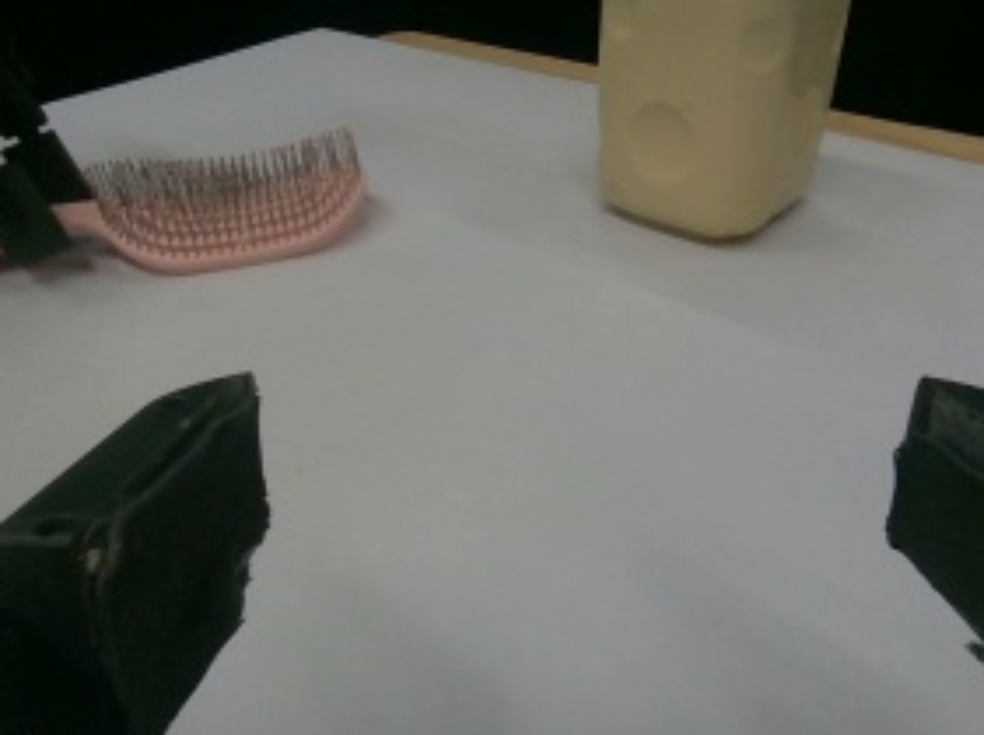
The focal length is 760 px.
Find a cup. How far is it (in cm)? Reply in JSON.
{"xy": [719, 89], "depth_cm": 28.7}
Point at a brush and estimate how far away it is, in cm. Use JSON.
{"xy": [222, 201], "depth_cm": 35.2}
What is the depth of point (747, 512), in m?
0.208
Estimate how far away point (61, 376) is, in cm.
27.4
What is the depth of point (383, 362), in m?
0.273
